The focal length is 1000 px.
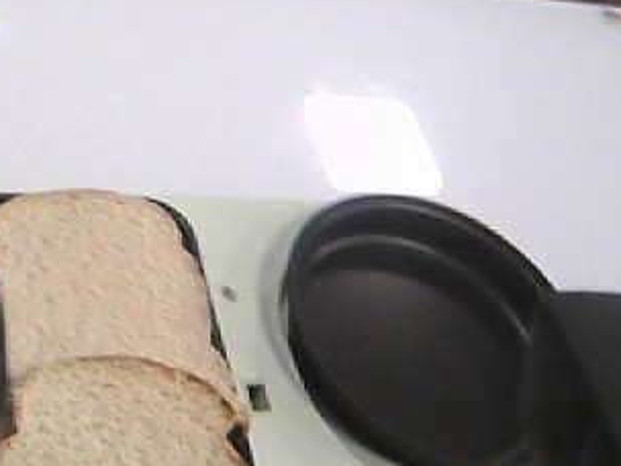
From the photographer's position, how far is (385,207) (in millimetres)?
564

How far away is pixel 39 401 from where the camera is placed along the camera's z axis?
1.330ft

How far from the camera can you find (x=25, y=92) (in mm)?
641

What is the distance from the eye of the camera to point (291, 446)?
1.528 ft

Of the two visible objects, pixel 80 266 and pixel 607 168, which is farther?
pixel 607 168

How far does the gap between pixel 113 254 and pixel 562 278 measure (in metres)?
0.346

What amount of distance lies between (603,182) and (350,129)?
212mm

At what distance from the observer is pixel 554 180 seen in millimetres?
776

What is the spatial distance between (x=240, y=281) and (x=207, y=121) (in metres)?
0.195

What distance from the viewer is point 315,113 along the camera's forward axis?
73.1cm

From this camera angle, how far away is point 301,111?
2.385 feet

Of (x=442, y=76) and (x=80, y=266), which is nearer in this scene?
(x=80, y=266)

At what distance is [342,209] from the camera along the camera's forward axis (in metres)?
0.549

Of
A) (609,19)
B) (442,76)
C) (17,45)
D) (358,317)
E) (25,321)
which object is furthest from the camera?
(609,19)

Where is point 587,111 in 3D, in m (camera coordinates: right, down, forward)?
(0.236, -0.104, 0.861)

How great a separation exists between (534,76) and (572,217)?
0.172 metres

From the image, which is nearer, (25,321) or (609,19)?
(25,321)

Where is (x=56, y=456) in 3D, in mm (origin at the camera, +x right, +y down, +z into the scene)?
(-98, 85, 397)

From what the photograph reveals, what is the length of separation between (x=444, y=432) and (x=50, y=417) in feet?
0.631

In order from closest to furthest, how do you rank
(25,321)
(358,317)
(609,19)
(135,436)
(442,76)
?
(135,436) → (25,321) → (358,317) → (442,76) → (609,19)

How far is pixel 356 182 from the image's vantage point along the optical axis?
693 millimetres

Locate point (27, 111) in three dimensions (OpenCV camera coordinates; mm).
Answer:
(-181, -77, 630)

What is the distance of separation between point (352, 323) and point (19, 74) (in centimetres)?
28.9
